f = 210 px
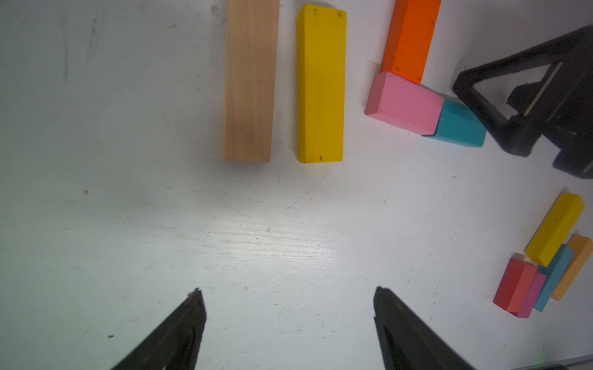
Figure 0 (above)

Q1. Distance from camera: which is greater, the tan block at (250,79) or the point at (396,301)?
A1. the tan block at (250,79)

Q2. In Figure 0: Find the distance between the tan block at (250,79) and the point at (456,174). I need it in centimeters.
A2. 20.3 centimetres

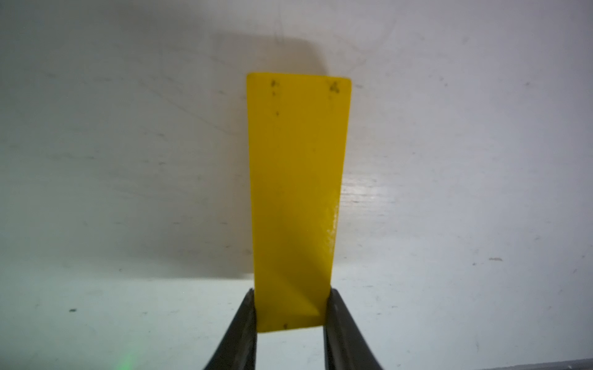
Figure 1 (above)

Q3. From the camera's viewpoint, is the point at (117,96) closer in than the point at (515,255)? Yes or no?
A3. yes

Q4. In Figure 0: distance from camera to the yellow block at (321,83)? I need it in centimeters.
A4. 13.4 centimetres

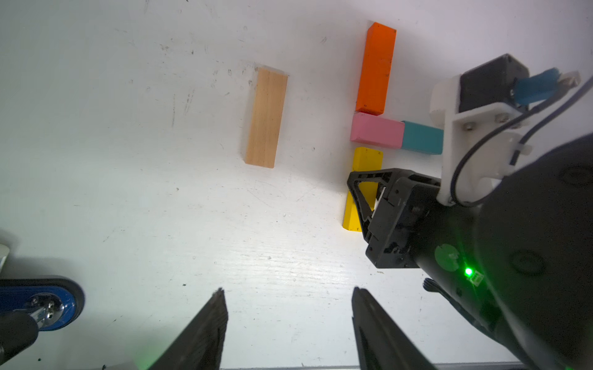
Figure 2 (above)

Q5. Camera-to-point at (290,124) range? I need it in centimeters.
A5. 22.1 centimetres

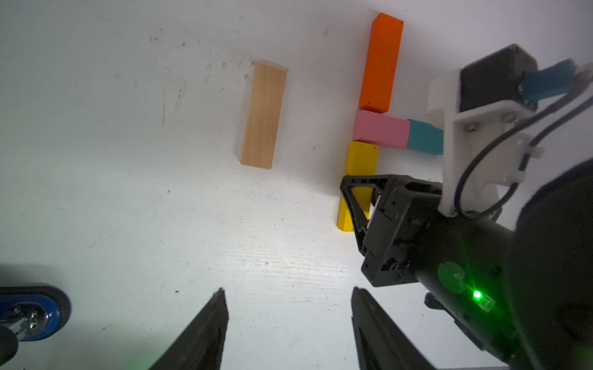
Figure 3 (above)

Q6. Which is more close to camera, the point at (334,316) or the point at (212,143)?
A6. the point at (212,143)

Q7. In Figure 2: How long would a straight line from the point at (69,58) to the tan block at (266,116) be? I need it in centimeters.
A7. 17.0 centimetres

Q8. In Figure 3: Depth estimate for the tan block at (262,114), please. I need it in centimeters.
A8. 19.3 centimetres

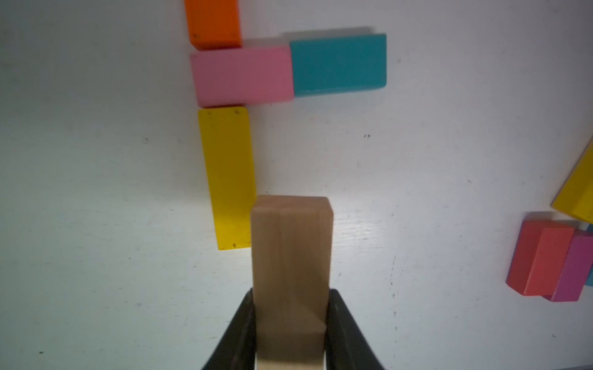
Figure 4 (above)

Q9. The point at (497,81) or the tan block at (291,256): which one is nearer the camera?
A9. the tan block at (291,256)

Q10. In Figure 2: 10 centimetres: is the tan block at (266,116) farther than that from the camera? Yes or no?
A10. yes

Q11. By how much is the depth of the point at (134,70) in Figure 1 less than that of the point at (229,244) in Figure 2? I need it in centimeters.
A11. 15.0 centimetres

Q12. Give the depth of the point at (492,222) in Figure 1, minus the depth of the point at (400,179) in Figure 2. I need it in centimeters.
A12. -4.0 centimetres

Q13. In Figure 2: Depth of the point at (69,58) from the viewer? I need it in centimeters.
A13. 17.5 centimetres

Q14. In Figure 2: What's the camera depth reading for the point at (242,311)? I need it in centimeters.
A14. 22.4 centimetres

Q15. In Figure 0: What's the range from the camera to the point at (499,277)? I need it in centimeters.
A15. 25.5 centimetres

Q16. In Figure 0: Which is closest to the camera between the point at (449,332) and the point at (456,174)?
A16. the point at (456,174)

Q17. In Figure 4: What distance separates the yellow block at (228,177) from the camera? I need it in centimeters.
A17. 13.6 centimetres

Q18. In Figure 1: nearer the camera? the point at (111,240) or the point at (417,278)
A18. the point at (111,240)

